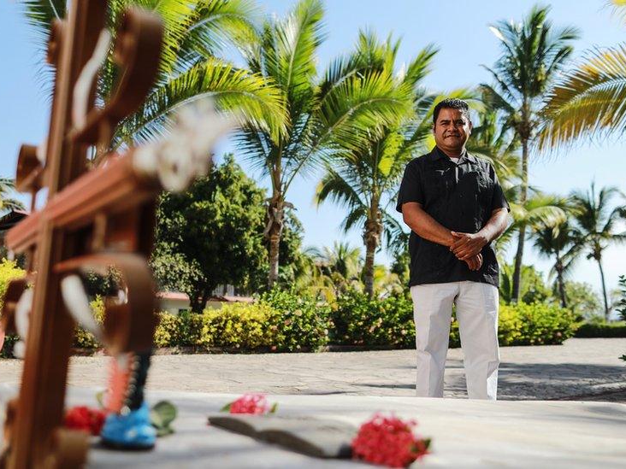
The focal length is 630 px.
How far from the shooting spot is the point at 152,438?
87cm

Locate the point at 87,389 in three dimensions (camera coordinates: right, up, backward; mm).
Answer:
(-509, -352, -1437)

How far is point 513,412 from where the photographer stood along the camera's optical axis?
179cm

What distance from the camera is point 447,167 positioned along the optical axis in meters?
3.53

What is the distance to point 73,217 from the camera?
81 centimetres

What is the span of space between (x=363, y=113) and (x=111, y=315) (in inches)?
516

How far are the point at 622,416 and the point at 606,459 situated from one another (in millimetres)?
906

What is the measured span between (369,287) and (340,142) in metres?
4.48

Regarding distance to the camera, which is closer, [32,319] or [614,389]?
[32,319]

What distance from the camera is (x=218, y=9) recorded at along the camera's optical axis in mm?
10728

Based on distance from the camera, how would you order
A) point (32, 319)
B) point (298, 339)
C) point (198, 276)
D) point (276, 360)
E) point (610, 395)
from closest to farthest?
point (32, 319)
point (610, 395)
point (276, 360)
point (298, 339)
point (198, 276)

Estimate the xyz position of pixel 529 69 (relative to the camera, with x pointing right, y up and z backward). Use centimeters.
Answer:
(818, 623, -2372)

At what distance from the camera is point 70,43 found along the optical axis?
3.36 ft

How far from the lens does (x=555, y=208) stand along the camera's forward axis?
76.8ft

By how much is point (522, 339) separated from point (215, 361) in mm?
11436

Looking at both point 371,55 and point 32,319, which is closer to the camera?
point 32,319

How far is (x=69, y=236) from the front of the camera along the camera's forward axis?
889 mm

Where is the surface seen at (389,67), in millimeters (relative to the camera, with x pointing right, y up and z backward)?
(1833, 4012, -15107)

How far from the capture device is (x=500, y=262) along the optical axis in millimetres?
27381

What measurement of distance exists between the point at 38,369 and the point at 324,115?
1349cm

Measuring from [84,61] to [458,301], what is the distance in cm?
270

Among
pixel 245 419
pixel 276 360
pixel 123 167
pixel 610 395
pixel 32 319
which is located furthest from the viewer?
pixel 276 360

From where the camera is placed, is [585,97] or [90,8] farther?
[585,97]
